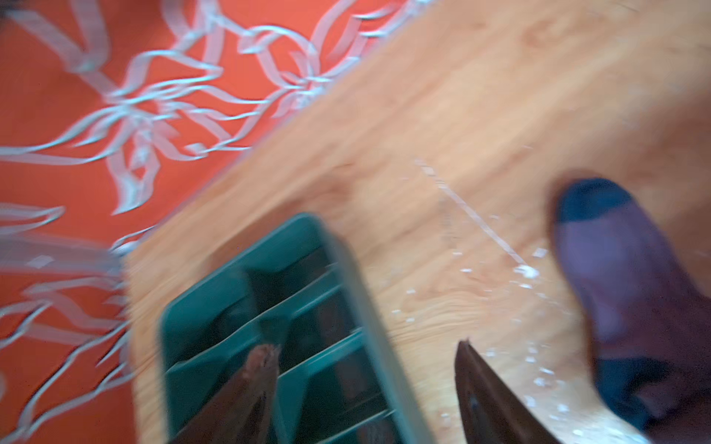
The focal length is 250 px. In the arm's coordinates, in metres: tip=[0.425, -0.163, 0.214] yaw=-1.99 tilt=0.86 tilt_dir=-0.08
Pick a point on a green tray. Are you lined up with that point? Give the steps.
Green tray: pixel (334, 396)
Going straight down, the gripper lands at: (424, 323)
Gap right in the image ~ -0.106 m
Gap up in the image ~ -0.074 m
Image right, in the arm's axes = (cos(yaw), sin(yaw)) = (cos(-1.99), sin(-1.99)) = (-0.407, -0.913)
Image up, in the arm's axes = (-sin(yaw), cos(yaw)) = (0.913, -0.407)
Move = gap right * image right + gap up * image up = -0.106 * (-0.407, -0.913) + (-0.074) * (0.913, -0.407) = (-0.024, 0.127) m
New position = tip + move = (0.425, -0.163) + (-0.024, 0.127) = (0.401, -0.036) m
Length of the move = sqrt((-0.024)**2 + 0.127**2) = 0.129 m
Lined up (within 0.02 m)? 0.129 >= 0.02, so no
